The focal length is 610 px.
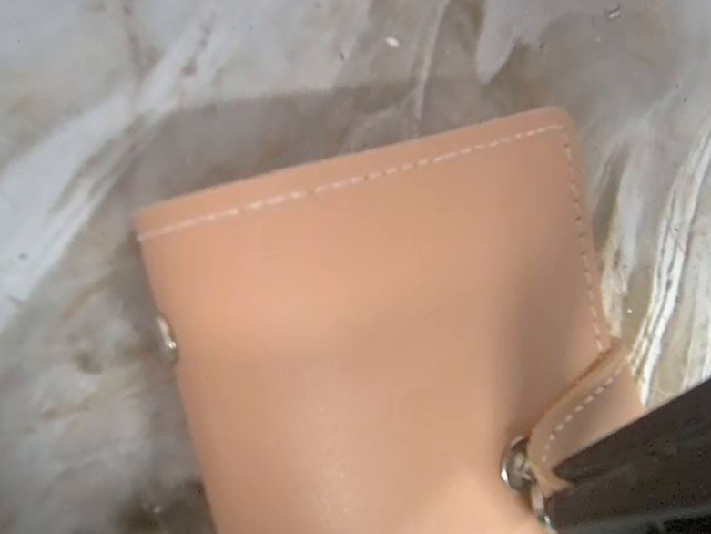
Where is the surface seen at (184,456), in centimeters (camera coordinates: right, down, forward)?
(-2.6, 2.7, 8.9)

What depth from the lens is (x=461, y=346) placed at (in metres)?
0.09

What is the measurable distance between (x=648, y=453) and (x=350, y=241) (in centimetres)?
4.5

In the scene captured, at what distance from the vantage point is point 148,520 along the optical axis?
86 millimetres

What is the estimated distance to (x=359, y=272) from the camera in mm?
80

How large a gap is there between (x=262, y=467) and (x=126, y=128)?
49mm

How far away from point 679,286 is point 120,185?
0.12 m

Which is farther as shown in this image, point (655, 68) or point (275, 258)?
point (655, 68)

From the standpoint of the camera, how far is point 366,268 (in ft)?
0.27

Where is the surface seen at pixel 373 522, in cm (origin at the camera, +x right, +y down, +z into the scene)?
(0.2, 3.2, 7.9)

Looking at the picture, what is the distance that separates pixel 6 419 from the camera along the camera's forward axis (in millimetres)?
79

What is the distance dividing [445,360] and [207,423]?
0.111 ft

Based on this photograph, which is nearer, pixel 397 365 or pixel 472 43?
pixel 397 365

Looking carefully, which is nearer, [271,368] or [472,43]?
[271,368]

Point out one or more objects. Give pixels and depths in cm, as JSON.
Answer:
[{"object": "closed card holder", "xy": [373, 335], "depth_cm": 8.1}]

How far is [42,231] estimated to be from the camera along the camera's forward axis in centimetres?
8.2

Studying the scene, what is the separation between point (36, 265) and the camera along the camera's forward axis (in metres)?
0.08

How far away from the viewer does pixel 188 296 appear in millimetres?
72
